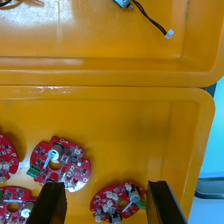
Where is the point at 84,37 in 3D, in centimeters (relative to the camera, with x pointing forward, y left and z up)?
(21.6, 3.4, 9.1)

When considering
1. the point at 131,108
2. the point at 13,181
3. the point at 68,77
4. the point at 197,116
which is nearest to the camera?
the point at 68,77

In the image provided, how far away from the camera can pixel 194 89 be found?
0.598 feet

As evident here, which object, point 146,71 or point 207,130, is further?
point 207,130

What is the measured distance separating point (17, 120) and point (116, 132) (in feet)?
0.453

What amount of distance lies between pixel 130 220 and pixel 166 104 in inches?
8.77

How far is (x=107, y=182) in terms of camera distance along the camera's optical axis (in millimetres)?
299

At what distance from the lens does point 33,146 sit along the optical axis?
0.266 meters

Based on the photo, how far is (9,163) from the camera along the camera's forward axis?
0.839ft

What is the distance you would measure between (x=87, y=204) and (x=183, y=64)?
26.5cm

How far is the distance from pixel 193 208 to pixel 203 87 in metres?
0.260

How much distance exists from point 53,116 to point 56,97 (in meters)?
0.082

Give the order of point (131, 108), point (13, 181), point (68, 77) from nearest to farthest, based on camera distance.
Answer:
point (68, 77) → point (131, 108) → point (13, 181)

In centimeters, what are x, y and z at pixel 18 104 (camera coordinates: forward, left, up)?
(24.1, 12.5, 1.0)

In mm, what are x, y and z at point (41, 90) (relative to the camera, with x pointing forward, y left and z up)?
(172, 67, 20)

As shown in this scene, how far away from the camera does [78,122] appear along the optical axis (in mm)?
256

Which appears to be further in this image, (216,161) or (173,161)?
(216,161)

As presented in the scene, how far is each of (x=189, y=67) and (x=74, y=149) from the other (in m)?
0.179

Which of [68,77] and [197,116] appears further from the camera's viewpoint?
[197,116]

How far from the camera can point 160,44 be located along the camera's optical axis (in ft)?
0.742

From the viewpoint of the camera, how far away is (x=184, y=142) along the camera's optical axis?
22.5cm

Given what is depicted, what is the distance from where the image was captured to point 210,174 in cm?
30.5

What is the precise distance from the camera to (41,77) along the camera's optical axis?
16.8 centimetres
